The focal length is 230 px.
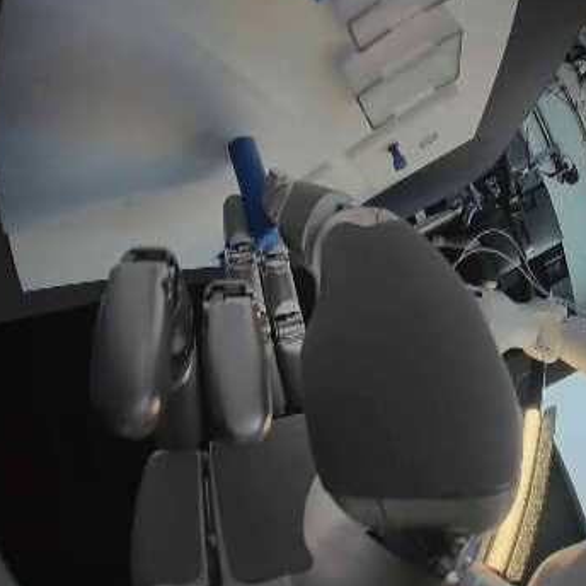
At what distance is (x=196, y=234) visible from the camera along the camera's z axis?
0.221 meters

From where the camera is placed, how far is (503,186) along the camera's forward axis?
46.0 cm

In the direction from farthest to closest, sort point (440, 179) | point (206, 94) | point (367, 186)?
point (440, 179)
point (367, 186)
point (206, 94)

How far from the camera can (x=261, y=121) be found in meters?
0.124

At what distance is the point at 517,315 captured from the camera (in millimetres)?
325

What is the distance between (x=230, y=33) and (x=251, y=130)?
0.058 metres

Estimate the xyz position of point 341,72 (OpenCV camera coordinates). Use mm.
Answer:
(25, -102, 106)

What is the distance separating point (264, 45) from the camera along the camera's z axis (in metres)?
0.080

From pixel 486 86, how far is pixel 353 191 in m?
0.183

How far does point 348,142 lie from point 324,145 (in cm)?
2.3

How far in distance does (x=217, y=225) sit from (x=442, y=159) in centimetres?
33.1

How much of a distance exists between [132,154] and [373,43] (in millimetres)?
134

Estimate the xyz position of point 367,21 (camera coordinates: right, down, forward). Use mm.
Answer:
(29, -97, 69)

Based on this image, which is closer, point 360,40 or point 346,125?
point 360,40

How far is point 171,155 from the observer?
118 mm

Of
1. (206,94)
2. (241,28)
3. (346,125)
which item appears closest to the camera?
(241,28)

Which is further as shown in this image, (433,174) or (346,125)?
(433,174)

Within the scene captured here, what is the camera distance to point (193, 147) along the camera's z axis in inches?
4.74

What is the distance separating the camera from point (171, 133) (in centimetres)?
10.4

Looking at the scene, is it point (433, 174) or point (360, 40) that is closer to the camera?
point (360, 40)

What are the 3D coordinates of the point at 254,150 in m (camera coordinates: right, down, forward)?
(-0.024, -0.067, 0.125)

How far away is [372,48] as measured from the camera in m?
0.080
